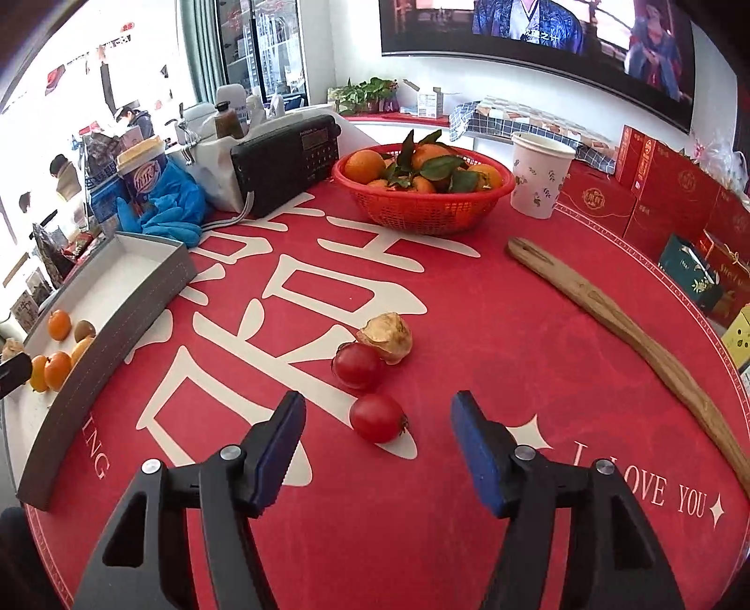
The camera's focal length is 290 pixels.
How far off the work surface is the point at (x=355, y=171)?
It's 47 millimeters up.

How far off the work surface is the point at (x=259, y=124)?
Its height is 97 millimeters.

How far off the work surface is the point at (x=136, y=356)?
Its height is 0 millimeters.

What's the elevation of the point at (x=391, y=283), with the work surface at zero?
It's 0 millimeters up.

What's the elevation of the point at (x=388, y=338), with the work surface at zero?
Its height is 23 millimeters.

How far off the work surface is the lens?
It's 136 millimeters up.

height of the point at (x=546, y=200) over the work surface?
It's 22 millimeters up.

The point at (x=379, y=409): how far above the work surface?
It's 21 millimeters up.

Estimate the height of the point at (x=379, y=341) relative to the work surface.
It's 22 millimeters up.

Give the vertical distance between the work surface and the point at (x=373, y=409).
Its height is 21 millimeters.

